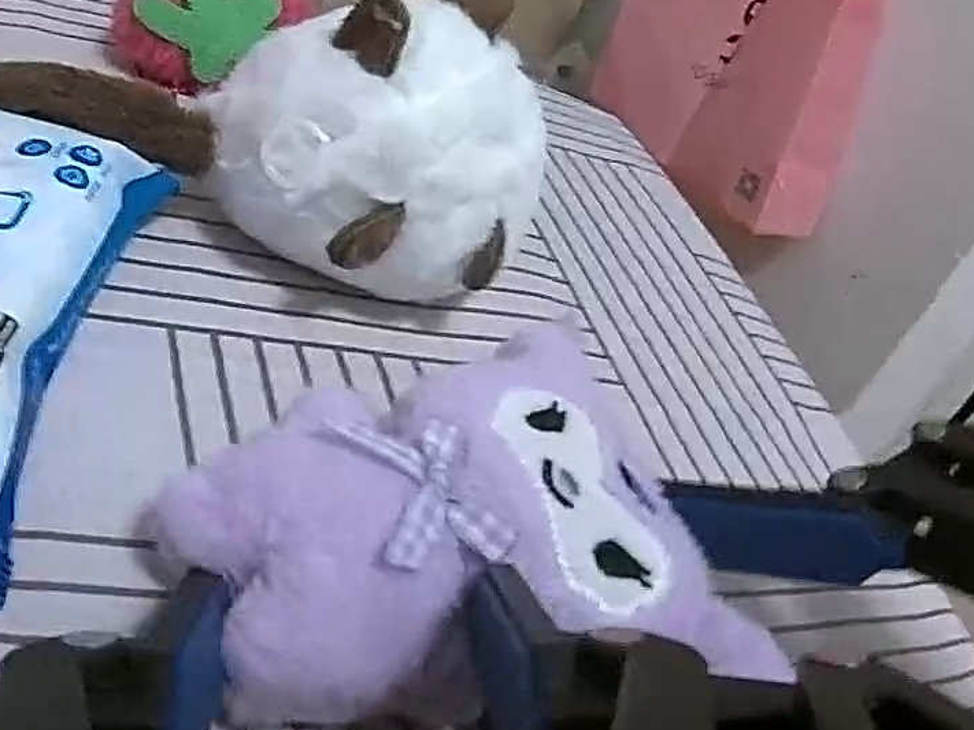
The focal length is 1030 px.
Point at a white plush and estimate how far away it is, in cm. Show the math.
Pixel: (389, 171)
Opposite edges: (208, 172), (546, 131)
Span in pixels = sqrt((546 - 208)**2 + (172 - 131)**2) = 340 px
True span ~ 8.0 cm
Distance = focal length * true span / span in pixels = 1030 * 8.0 / 340 = 24.2 cm
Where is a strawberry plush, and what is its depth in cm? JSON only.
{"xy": [211, 7], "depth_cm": 29.0}
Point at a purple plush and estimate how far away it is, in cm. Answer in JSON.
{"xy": [417, 555], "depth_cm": 15.2}
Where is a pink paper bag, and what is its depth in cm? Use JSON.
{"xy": [759, 89], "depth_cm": 87.3}
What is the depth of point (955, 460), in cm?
18.0
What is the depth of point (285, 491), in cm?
15.9
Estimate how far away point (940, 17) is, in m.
0.76
